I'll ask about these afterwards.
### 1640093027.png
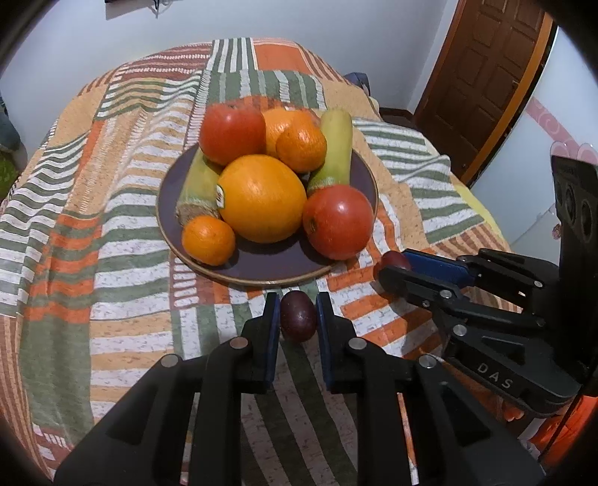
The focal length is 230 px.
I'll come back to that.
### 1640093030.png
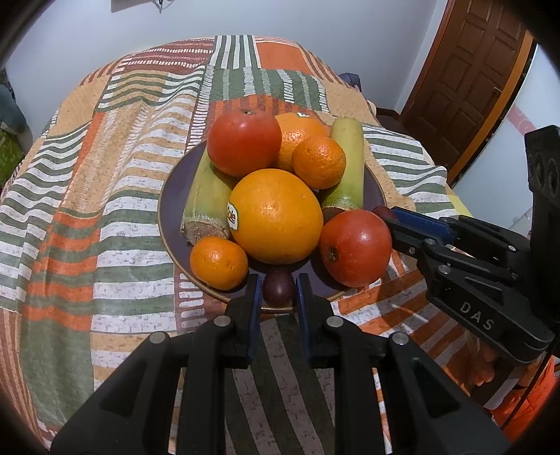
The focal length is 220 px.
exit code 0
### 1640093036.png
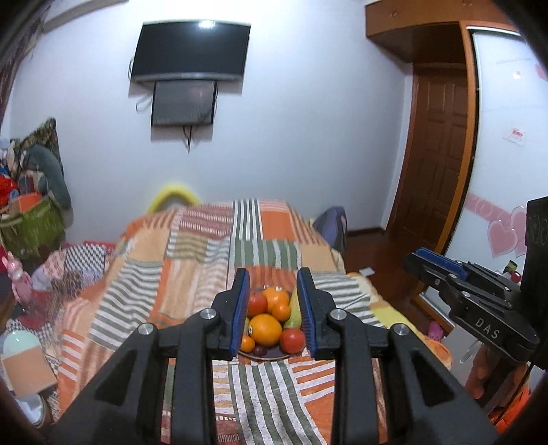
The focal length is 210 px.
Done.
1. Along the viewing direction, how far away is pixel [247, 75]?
Around 114.7 centimeters.
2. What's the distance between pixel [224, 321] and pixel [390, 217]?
Around 243.6 centimeters.
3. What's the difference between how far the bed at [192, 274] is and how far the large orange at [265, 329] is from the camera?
Around 16.9 centimeters.
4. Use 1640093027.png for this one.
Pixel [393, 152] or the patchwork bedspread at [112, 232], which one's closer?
The patchwork bedspread at [112, 232].
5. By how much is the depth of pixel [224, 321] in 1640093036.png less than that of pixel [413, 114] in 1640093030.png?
147.7 centimeters.
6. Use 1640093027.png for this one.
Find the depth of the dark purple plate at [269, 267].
Around 15.1 centimeters.
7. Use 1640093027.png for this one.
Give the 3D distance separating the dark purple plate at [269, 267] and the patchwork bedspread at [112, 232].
Around 13.9 centimeters.
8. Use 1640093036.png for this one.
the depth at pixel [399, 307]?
Around 118.4 centimeters.
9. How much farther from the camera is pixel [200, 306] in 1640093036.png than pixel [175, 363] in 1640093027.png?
34.0 centimeters.
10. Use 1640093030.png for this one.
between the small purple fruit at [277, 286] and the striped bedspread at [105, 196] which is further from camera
The striped bedspread.
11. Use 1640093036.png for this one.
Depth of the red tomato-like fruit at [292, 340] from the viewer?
Around 31.4 centimeters.
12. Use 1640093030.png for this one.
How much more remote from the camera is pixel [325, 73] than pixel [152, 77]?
Around 14.4 centimeters.
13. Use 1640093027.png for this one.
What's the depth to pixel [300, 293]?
Around 12.1 centimeters.
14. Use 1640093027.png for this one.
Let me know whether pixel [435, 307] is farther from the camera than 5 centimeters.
Yes.
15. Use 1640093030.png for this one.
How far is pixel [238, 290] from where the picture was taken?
Around 12.8 centimeters.
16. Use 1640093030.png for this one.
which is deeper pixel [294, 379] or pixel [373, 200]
Pixel [373, 200].
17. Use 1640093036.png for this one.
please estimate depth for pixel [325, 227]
Around 163.2 centimeters.
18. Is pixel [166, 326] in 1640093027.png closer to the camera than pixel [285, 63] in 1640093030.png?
Yes.
